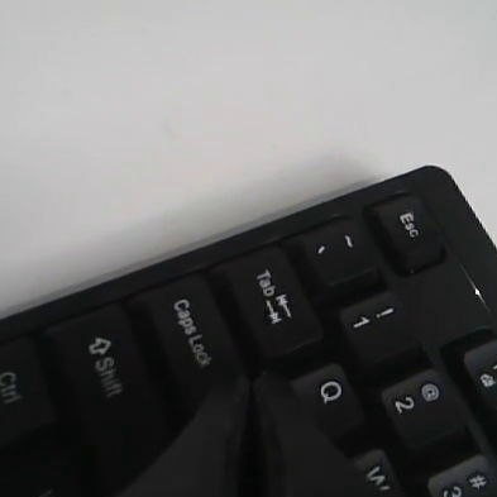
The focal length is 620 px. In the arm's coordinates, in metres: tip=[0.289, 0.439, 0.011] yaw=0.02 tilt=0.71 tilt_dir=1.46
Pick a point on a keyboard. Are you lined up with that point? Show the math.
Keyboard: at (376, 296)
Going straight down, the gripper lands at: (235, 461)
Error right in the picture ~ 0.029 m
Error up in the picture ~ 0.034 m
Picture right, in the arm's axes = (cos(yaw), sin(yaw)) = (cos(0.02), sin(0.02)) = (1.000, 0.020)
Picture up, in the arm's axes = (-sin(yaw), cos(yaw)) = (-0.020, 1.000)
Move = error right * picture right + error up * picture up = 0.029 * (1.000, 0.020) + 0.034 * (-0.020, 1.000) = (0.028, 0.035) m
Target = tip + move = (0.289, 0.439) + (0.028, 0.035) = (0.317, 0.474) m
Length of the move = sqrt(0.028**2 + 0.035**2) = 0.045 m
Lined up (within 0.02 m)? 0.045 >= 0.02, so no
